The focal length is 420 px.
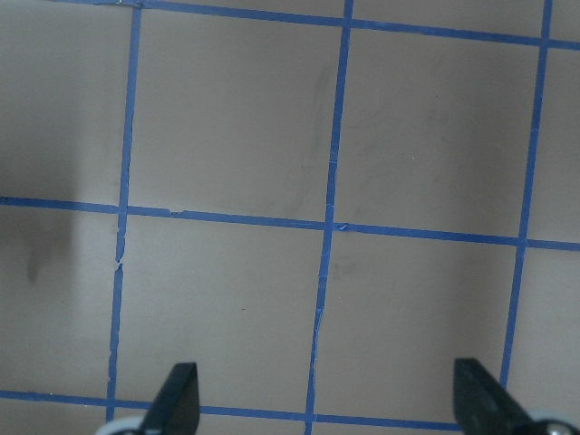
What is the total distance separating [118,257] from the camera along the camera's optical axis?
0.500 meters

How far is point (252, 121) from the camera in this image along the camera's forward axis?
493 mm

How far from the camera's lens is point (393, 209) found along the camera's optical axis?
50.5 cm

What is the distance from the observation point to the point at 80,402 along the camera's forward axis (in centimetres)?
51.0

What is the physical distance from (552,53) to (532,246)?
231 mm

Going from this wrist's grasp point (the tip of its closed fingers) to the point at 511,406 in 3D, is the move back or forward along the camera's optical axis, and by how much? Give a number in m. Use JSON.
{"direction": "back", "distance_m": 0.047}

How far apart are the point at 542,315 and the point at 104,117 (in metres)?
0.579

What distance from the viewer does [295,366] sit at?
515 mm

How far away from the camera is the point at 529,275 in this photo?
514 mm

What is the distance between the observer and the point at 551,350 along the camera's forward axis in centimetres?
52.1

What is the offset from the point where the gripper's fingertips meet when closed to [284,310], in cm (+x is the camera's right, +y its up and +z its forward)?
(-2.1, -5.3, 34.9)

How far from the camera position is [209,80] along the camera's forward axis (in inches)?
19.21

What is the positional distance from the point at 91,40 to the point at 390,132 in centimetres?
36.2

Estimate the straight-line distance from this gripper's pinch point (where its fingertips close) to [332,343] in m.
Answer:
0.368

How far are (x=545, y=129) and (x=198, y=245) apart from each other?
1.434ft

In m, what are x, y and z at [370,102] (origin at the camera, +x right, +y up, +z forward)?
(0.093, 0.137, 0.495)

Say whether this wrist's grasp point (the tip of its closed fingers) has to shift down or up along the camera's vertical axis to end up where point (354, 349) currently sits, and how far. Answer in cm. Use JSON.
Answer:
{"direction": "down", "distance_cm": 10.2}

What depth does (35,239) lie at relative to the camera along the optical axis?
49.5 cm

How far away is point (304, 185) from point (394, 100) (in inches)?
5.75

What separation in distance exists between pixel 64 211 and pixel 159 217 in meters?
0.110

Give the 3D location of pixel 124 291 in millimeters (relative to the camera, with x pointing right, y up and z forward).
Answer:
(-199, -86, 503)

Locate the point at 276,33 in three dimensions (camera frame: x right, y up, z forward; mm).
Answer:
(-17, 214, 486)
